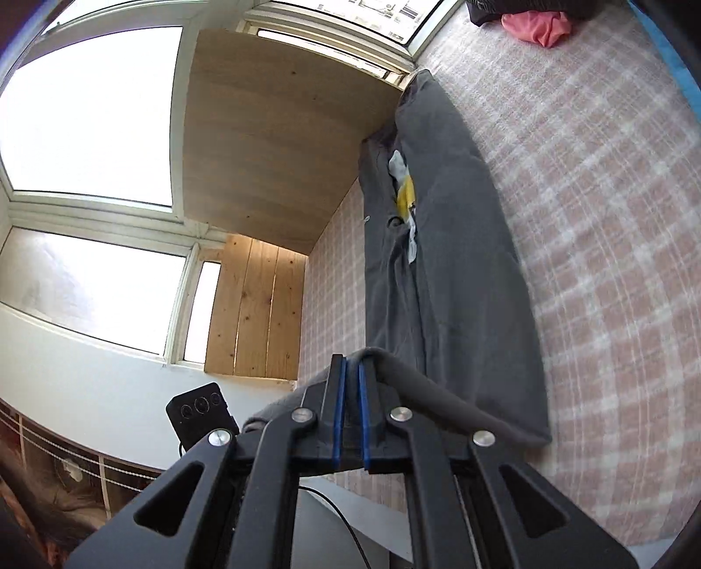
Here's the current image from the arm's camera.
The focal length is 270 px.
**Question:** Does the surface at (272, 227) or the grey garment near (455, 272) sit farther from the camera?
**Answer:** the surface at (272, 227)

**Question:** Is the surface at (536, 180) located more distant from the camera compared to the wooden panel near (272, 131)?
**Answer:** no

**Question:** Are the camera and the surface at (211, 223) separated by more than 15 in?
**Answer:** yes

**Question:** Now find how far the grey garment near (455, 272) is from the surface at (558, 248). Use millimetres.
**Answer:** 100 mm

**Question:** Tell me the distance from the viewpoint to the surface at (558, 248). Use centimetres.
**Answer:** 16.6 cm

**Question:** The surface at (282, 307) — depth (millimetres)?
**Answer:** 812 mm

